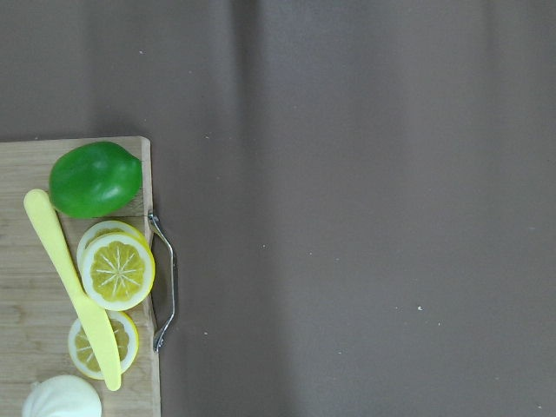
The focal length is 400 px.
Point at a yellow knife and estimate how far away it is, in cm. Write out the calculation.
Pixel: (41, 213)
Opposite edges: (32, 189), (120, 379)
Apparent size = sqrt((120 - 32)**2 + (379 - 189)**2) = 209 px
True size ~ 16.7 cm
Depth = focal length * true size / apparent size = 400 * 16.7 / 209 = 32.0 cm
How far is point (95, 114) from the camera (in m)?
0.341
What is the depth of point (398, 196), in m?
0.323
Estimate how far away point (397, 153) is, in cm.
32.3
